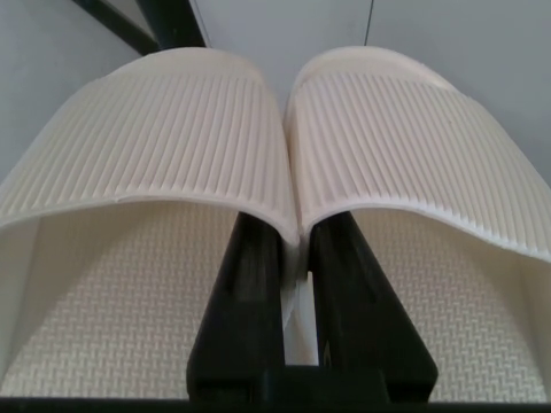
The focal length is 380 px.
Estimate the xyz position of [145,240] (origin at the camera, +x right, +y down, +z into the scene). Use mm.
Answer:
(-62, 16, 177)

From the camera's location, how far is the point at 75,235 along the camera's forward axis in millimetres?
168

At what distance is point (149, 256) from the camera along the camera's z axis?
0.175m

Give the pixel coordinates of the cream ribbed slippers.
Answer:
(186,137)

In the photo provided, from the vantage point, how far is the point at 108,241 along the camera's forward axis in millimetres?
176

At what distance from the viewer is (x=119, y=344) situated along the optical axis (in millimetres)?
155

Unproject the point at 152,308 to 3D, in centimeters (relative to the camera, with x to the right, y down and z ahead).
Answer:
(-5.4, 4.4, 16.1)

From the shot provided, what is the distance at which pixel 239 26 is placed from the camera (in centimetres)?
47.4

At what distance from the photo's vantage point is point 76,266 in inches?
6.64

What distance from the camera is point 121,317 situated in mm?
161

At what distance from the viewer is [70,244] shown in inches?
6.62
